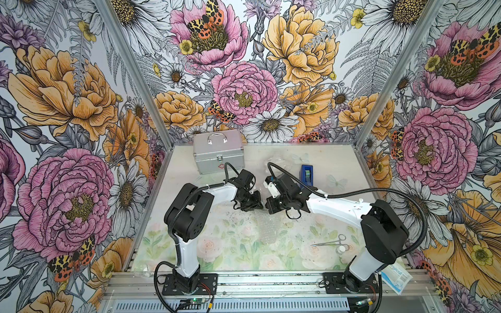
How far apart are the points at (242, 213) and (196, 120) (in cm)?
60.0
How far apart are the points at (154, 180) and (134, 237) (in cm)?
31.1
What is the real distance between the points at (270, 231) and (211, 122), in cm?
69.7
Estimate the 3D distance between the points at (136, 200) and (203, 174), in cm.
33.6
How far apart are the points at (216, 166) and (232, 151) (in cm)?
11.6
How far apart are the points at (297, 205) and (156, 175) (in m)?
0.858
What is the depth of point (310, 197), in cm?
61.8
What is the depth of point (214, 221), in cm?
92.4
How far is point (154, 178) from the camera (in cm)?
110.8
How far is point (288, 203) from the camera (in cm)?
72.2
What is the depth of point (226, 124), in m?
1.163
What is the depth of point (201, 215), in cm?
51.7
